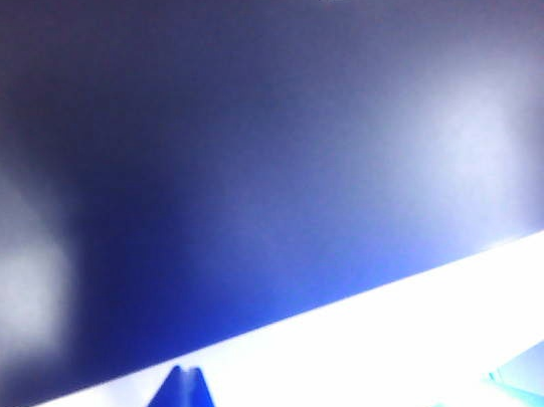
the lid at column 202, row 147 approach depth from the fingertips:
19 mm
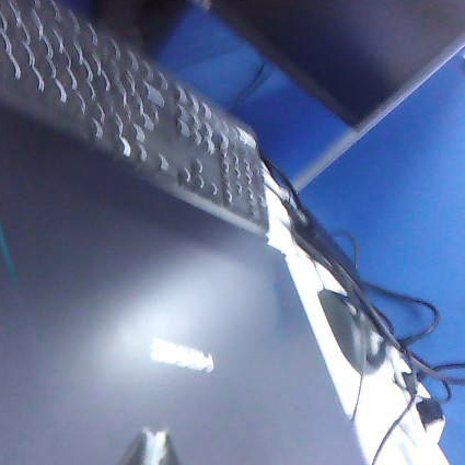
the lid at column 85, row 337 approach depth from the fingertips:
150 mm
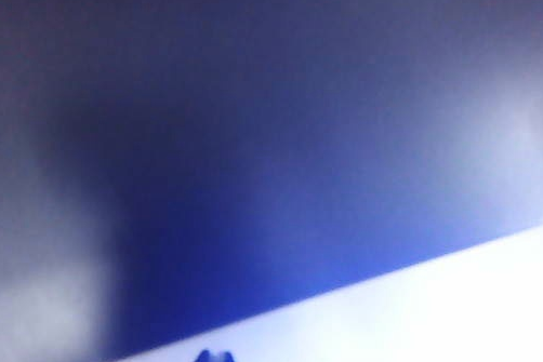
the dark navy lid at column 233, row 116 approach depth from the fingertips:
26 mm
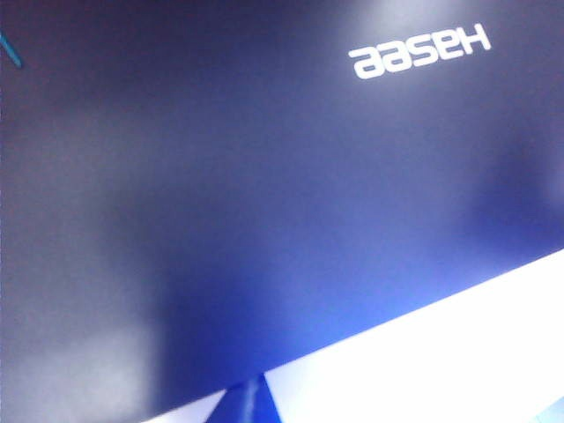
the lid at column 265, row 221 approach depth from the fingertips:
36 mm
